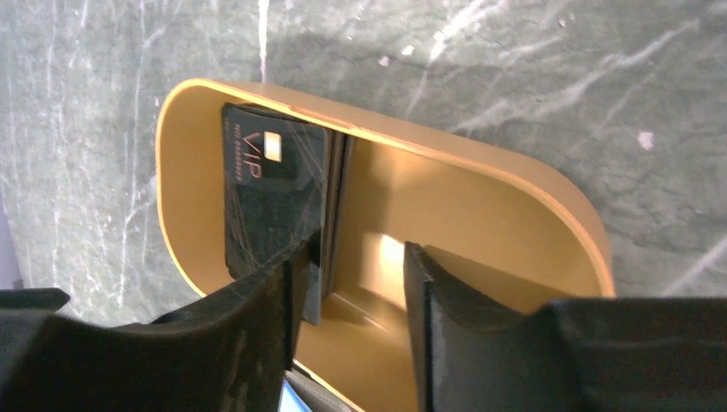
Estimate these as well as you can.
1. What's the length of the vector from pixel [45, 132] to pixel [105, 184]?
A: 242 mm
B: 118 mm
B: 118 mm
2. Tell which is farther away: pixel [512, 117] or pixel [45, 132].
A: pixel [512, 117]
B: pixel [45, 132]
B: pixel [45, 132]
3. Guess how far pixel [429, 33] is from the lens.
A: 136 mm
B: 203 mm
A: 136 mm
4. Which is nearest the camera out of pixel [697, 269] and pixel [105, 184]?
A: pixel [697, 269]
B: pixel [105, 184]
A: pixel [697, 269]
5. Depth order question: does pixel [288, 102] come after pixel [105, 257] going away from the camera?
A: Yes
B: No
B: No
